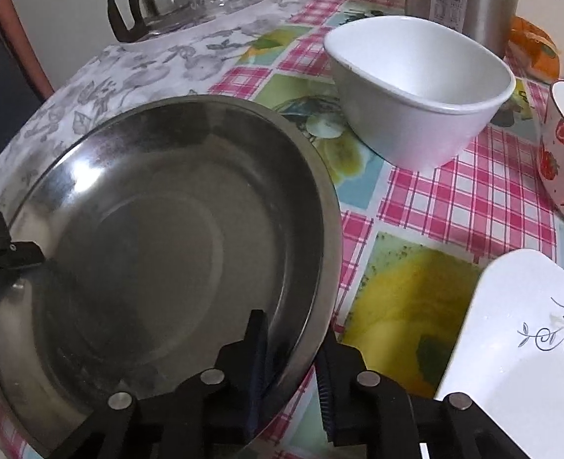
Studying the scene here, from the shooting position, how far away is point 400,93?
0.121 meters

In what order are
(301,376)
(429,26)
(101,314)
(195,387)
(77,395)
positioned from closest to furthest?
(195,387), (301,376), (77,395), (101,314), (429,26)

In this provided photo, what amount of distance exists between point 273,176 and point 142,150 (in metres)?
0.099

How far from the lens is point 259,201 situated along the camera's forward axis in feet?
0.541

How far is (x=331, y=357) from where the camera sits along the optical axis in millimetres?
85

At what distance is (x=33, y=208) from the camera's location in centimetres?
15.9

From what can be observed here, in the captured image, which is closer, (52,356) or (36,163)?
(52,356)

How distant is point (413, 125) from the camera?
135 mm

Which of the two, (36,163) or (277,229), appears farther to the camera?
(36,163)

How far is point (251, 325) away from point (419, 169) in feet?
0.451

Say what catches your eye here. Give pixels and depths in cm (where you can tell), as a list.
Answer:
- checked tablecloth [454,198]: 16.1 cm
- white square plate [547,371]
- glass coffee pot [152,0]
- white bowl [419,89]: 20.3 cm
- large steel plate [162,238]: 16.4 cm

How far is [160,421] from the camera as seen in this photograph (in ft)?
0.199

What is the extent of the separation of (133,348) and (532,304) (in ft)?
0.643

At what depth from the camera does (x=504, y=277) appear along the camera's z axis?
0.103 m

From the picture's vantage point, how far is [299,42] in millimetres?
275

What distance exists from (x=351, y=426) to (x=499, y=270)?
9.2 cm

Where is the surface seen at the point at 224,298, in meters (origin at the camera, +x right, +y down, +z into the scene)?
(-0.028, 0.033, 0.143)

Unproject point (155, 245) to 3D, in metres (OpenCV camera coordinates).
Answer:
(-0.072, 0.008, 0.162)
